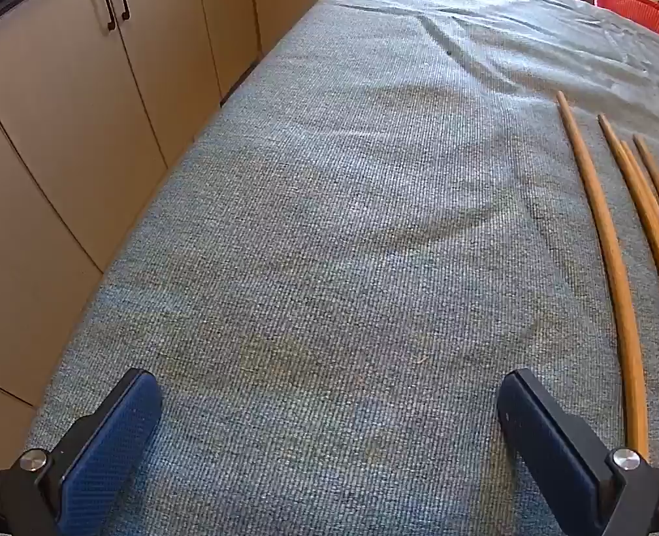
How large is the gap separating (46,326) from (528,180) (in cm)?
94.4

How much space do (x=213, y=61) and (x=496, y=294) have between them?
137.4 cm

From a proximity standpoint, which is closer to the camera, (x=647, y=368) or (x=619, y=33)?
(x=647, y=368)

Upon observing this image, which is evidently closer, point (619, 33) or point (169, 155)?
point (619, 33)

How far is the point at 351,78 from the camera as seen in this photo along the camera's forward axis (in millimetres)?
202

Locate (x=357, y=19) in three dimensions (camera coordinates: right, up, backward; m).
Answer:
(0.021, 0.181, -0.253)

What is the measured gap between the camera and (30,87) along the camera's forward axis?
548mm

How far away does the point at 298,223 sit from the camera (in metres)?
0.144

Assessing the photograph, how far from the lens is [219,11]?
112.7 centimetres

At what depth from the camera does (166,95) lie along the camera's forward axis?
1013 millimetres

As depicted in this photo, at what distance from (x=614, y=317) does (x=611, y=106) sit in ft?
0.561

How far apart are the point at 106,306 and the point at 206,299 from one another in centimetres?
3.8

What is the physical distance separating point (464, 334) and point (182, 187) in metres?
0.120

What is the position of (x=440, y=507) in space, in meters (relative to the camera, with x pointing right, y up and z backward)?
(0.030, -0.064, -0.091)

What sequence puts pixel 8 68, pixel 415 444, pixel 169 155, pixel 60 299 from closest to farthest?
pixel 415 444 → pixel 8 68 → pixel 60 299 → pixel 169 155

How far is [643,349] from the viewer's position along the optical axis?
0.114 m

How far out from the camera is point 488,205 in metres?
0.151

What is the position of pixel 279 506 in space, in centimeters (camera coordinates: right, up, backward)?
(-1.3, -6.3, -9.2)

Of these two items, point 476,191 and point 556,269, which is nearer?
point 556,269

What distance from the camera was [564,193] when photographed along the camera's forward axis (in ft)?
0.512

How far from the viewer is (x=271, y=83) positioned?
20.0 centimetres

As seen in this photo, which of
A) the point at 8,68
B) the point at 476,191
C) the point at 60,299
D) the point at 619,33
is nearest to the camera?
the point at 476,191

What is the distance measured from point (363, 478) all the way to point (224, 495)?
3.8 centimetres
